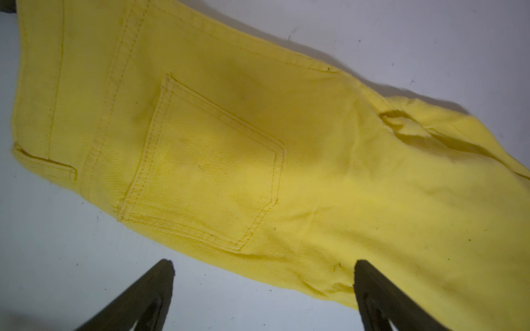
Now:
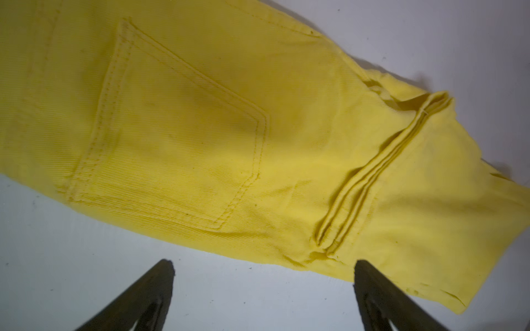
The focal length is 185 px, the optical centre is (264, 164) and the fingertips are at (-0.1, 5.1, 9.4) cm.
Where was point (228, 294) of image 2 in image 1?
[248, 313]
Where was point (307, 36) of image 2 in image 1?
[324, 73]
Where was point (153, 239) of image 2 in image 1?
[183, 255]
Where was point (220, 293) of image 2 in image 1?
[240, 312]
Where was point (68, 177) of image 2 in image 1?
[121, 200]
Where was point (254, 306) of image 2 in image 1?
[273, 329]
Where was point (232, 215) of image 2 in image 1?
[251, 238]
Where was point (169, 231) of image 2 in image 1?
[196, 249]
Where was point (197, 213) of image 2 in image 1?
[220, 235]
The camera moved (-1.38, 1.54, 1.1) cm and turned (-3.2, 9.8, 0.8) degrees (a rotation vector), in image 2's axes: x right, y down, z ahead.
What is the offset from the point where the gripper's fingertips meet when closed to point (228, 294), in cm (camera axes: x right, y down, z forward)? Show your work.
Same point in image 1: (248, 313)
Lens distortion: small
With the camera's turn undone = (248, 313) rotated by (3.2, -9.8, -0.8) degrees = (219, 301)
Shift in x = 219 - 228 = -9 px, too small to triangulate
Depth by eye: about 21.3 cm
Right of the camera: about -4.1 cm
Down from the camera: about 13.9 cm
Offset = (right, down, depth) - fingertips = (-4.1, 13.9, 21.3) - (-0.1, 5.1, 9.4) = (-4.0, 8.8, 11.9) cm
Would the fingertips close on that exact spot? no
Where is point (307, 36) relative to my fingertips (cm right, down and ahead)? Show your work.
Same point in image 1: (324, 73)
Lens distortion: small, but non-square pixels can throw off triangulation
Depth by eye: about 16.7 cm
Right of the camera: about 3.9 cm
Down from the camera: about -10.9 cm
Offset = (right, down, depth) - fingertips = (3.9, -10.9, 16.7) - (-0.1, 5.1, 9.4) = (4.0, -16.0, 7.3) cm
Would the fingertips close on that exact spot? no
